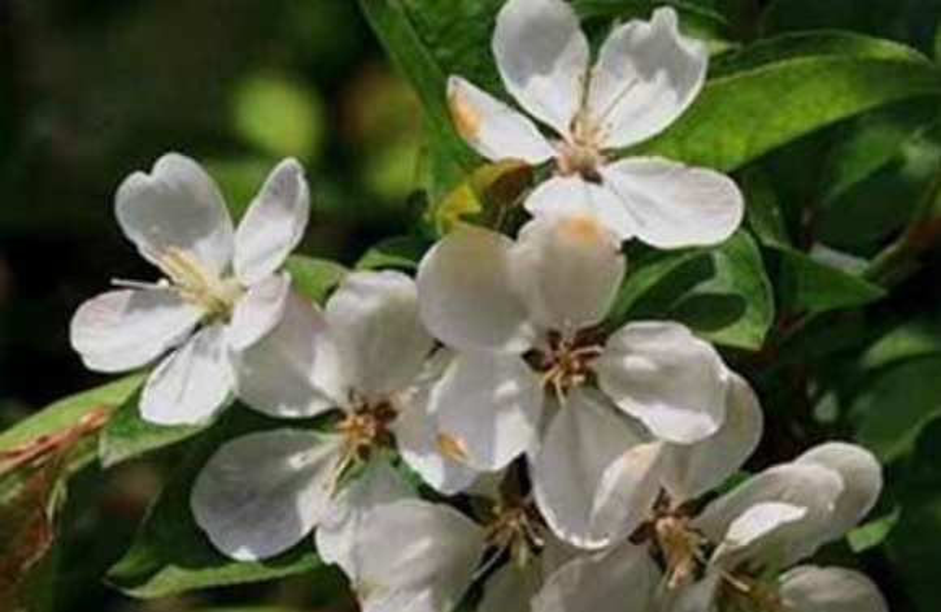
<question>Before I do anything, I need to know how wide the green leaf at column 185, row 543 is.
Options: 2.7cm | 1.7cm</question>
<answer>2.7cm</answer>
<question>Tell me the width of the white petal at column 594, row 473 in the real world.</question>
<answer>1.5cm.</answer>
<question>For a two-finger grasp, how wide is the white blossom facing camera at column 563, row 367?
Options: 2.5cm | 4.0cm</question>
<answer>4.0cm</answer>
